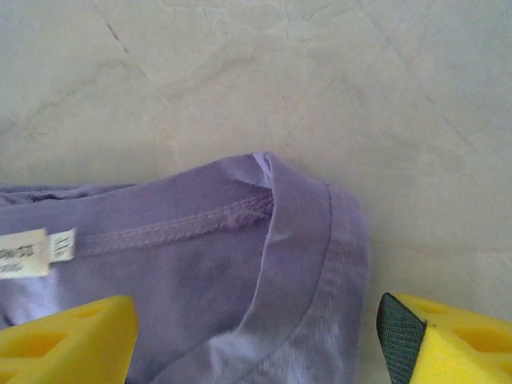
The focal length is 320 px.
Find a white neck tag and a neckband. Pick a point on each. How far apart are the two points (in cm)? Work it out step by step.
White neck tag: pixel (24, 254), depth ≈ 11.3 cm
Neckband: pixel (304, 240), depth ≈ 9.4 cm
Difference across the image ≈ 9.9 cm
Depth difference = 11.3 - 9.4 = 1.9 cm
Straight-line distance = sqrt(difference across the image^2 + depth difference^2) = sqrt(9.9^2 + 1.9^2) = 10.1 cm
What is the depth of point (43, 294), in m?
0.117
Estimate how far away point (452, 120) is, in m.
0.095
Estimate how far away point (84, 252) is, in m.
0.112
